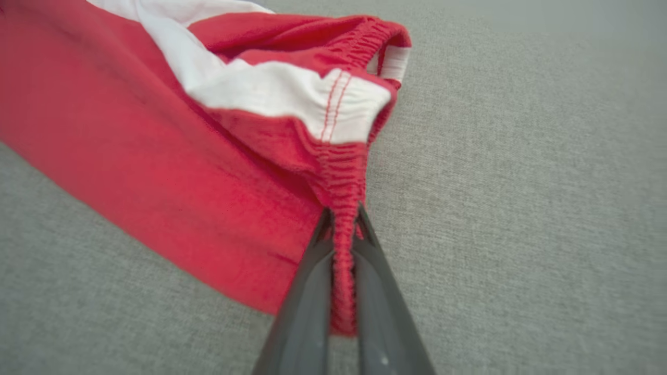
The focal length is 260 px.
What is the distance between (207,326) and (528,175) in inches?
6.63

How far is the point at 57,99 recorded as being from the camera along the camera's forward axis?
136 mm

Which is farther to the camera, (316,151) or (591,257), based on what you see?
(591,257)

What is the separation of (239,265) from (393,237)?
0.219 ft

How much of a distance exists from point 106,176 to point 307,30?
126 millimetres

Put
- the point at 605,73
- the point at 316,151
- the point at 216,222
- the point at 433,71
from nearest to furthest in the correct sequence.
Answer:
the point at 316,151
the point at 216,222
the point at 433,71
the point at 605,73

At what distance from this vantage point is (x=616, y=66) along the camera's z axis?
0.218 meters

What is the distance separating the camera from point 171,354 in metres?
0.093

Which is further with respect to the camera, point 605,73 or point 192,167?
point 605,73

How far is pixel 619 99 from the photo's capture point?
184mm

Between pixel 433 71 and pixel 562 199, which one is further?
pixel 433 71

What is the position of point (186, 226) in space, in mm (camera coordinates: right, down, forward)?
(-64, 18, 112)

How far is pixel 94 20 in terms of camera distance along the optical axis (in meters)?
0.145

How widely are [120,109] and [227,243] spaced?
0.096m

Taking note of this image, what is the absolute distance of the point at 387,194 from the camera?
12.6 centimetres

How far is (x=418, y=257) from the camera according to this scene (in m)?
0.112

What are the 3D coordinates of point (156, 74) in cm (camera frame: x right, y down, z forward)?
(-9.4, -6.0, 13.4)

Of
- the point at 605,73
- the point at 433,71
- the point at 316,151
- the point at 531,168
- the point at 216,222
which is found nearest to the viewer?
the point at 316,151

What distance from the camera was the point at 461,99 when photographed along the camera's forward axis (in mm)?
166

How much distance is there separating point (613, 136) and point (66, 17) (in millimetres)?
351

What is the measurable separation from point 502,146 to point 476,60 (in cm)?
9.1

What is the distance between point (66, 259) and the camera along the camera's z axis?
0.107 m

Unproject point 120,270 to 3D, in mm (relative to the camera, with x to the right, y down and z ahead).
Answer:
(-90, 35, 105)
